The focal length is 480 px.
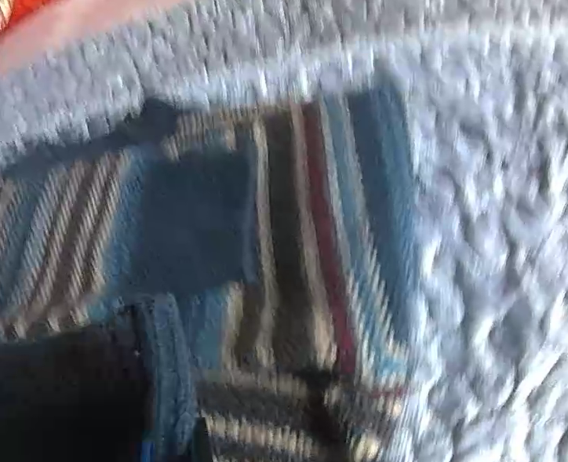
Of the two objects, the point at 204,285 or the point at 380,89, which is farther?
the point at 380,89

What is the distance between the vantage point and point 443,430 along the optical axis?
15.6 cm

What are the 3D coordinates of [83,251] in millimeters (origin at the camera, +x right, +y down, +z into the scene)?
(-111, 9, 248)

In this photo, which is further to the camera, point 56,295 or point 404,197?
point 56,295

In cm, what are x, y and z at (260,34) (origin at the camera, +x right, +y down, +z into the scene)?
(-1.0, -13.9, 31.8)

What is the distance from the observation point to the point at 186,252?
222 millimetres

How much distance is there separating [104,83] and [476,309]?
0.33 meters

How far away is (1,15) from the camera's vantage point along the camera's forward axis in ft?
1.89

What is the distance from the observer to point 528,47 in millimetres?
237

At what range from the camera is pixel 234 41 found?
12.83 inches

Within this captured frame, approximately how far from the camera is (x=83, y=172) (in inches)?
11.32

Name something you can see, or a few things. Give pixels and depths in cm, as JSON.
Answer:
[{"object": "striped knit sweater", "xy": [325, 242], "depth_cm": 19.5}]

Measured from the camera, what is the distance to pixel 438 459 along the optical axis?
151 millimetres

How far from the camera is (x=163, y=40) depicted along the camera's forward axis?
367 millimetres

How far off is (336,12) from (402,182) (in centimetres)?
15.8

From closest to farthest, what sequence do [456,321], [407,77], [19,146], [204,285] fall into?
[456,321]
[204,285]
[407,77]
[19,146]

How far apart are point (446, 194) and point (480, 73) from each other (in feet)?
0.28

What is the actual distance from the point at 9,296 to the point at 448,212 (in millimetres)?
246
